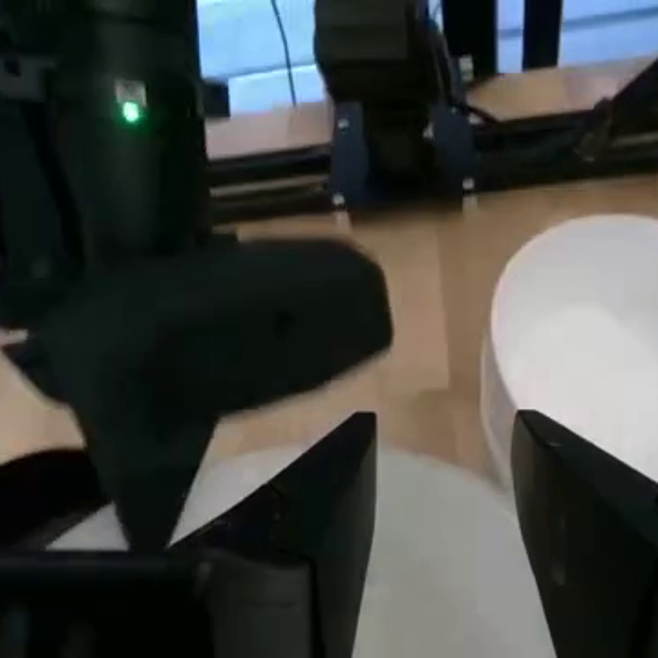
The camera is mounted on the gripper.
how much further does the gripper need to advance to be level with the white bowl at pixel (655, 344)
(Unit: centimeters) -> Looks like 17.1 centimeters.
What lateral correction lines the TCP up with the white bowl at pixel (655, 344) in centimeters? -> That's 11.6 centimeters right.
